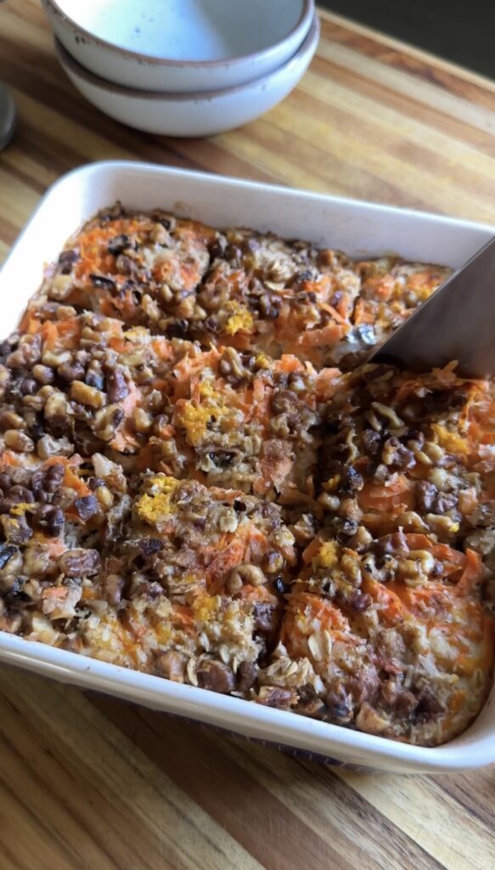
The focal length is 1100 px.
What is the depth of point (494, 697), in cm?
48.8
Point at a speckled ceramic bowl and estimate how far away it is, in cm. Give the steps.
Position in the image: (191, 104)
Endpoints: (90, 101), (298, 80)
Size in the image = sqrt((298 - 90)^2 + (101 - 80)^2) = 209 px
Actual size ≈ 12.8 cm
Distance = focal length * actual size / size in the image = 1100 * 12.8 / 209 = 67.4 cm
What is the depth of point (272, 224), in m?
0.612
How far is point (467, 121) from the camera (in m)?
0.732
